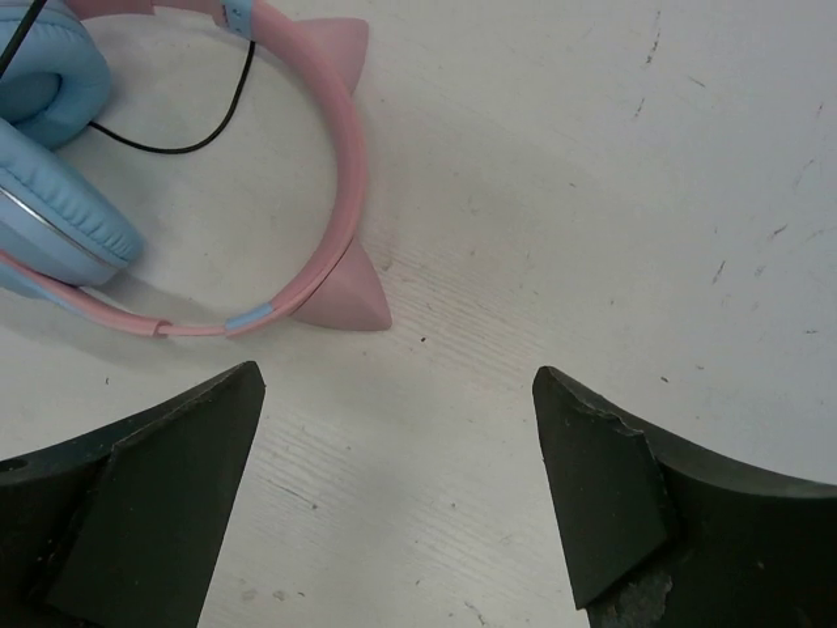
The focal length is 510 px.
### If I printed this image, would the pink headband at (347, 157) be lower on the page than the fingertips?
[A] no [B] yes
A

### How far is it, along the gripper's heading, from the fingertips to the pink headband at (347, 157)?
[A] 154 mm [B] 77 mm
A

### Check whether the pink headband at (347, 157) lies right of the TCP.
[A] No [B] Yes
A

